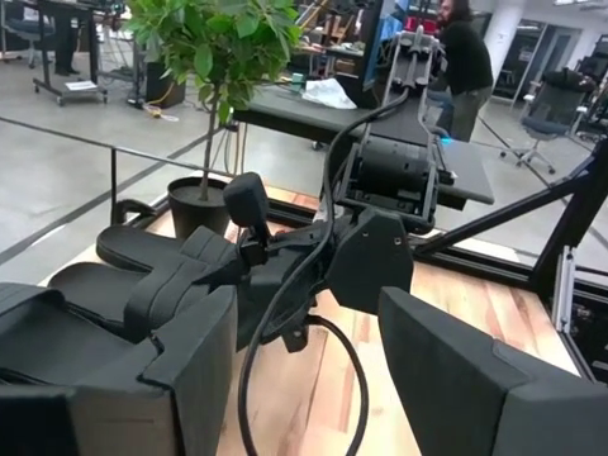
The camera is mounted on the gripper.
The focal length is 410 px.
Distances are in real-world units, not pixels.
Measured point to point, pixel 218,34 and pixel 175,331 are 53.7 cm apart.
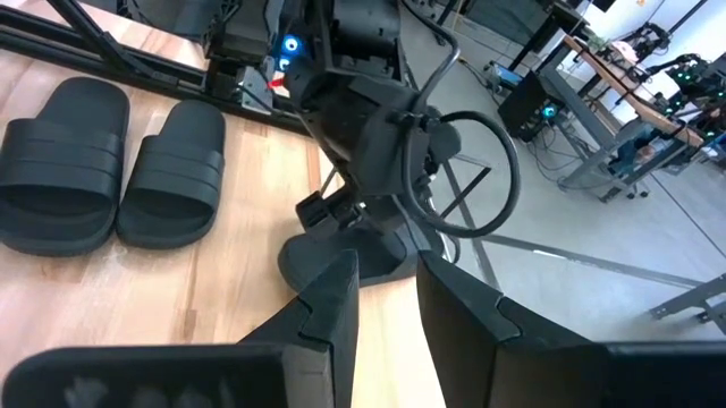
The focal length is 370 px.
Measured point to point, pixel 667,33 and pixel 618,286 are 235.1 cm apart.
